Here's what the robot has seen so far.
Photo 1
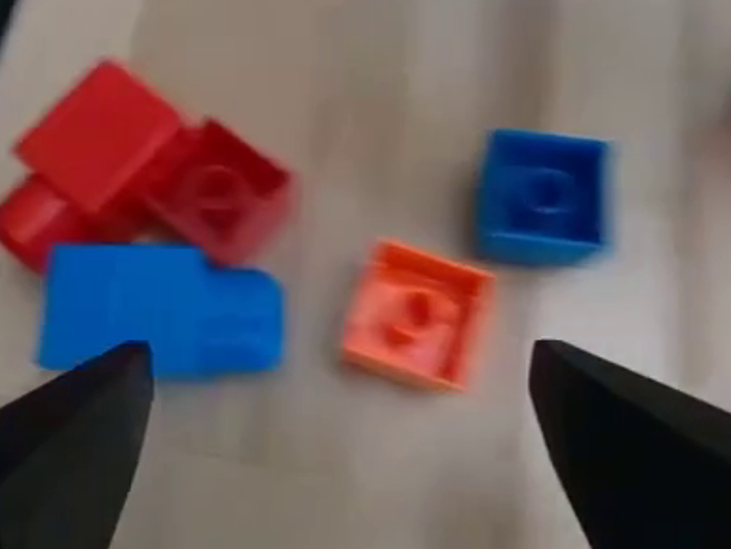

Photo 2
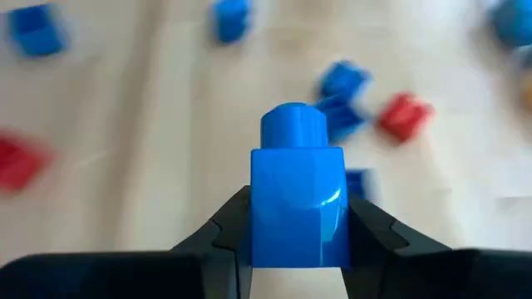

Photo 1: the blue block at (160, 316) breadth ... 3 cm.
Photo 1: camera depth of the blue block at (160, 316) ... 15 cm.
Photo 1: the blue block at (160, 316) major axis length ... 6 cm.
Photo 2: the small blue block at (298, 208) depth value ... 8 cm.
